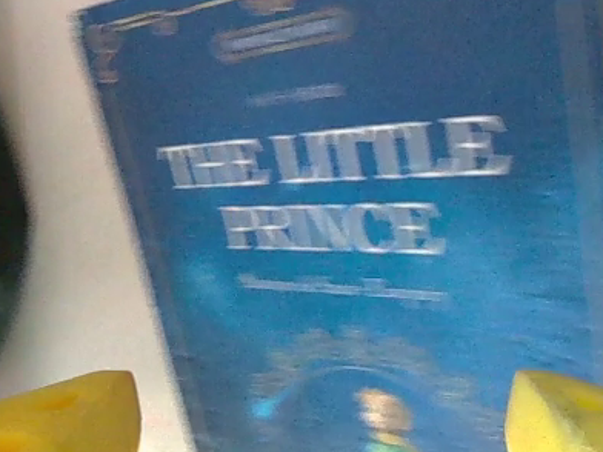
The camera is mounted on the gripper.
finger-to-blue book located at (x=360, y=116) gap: 7.0 cm
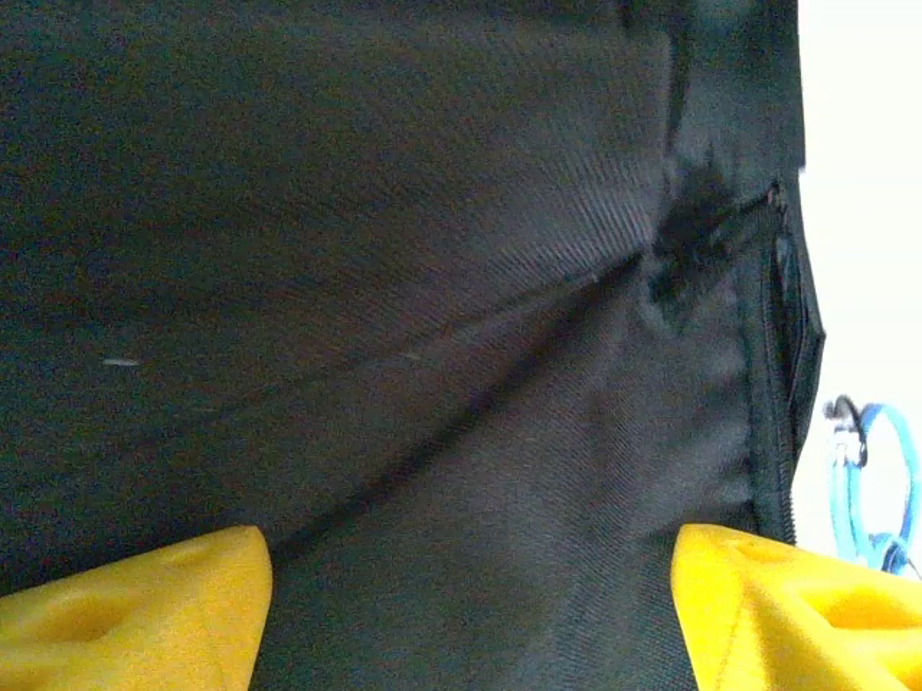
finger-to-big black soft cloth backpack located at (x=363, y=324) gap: 4.3 cm
